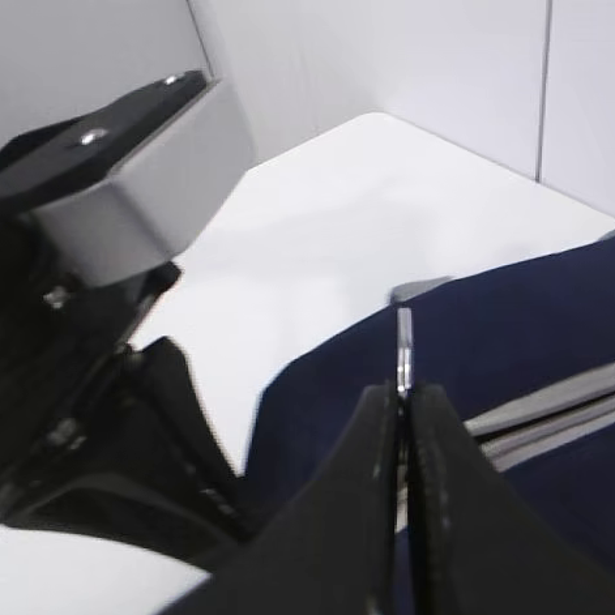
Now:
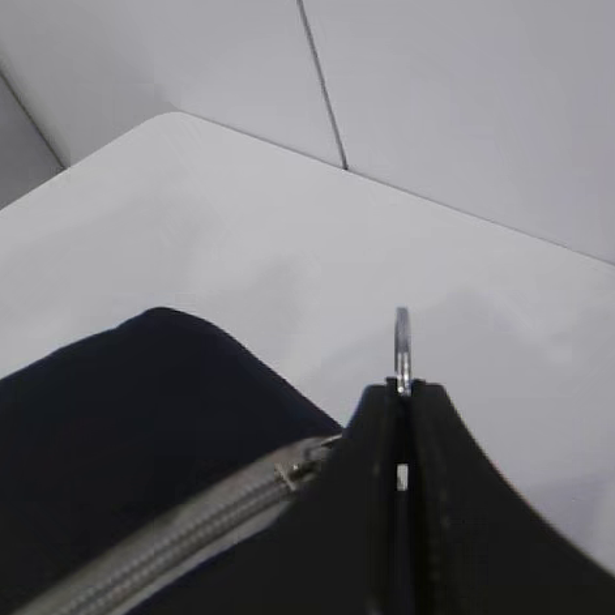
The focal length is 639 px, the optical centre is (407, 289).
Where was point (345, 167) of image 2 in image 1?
[537, 179]
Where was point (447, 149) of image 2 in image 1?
out of view
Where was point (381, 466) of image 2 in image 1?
on the gripper
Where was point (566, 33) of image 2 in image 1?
out of view
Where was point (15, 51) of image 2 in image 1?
[233, 39]
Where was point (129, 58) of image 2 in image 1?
[353, 62]
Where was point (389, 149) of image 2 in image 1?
[591, 171]
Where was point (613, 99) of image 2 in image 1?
out of view
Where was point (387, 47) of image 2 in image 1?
out of view
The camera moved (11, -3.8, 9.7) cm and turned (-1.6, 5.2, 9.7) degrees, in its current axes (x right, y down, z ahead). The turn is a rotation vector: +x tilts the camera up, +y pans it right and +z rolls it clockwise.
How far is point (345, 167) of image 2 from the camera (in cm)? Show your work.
Match in image 1: (537, 179)
Lens distortion: small
Without the rotation = (537, 179) rotated by (1.6, -5.2, -9.7) degrees = (457, 147)
Parallax in x = 457 - 345 = 112 px
Pixels from centre = 457 - 407 = 50 px
Depth = (focal length * move right - pixels from centre * move ahead) / parallax = (639 * 11 - 50 * 9.7) / 112 = (7029 - 485) / 112 = 6544 / 112 = 58.4 cm
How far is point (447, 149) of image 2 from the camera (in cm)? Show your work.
Match in image 1: out of view, so can't triangulate
Depth by eye ~ 47.4 cm
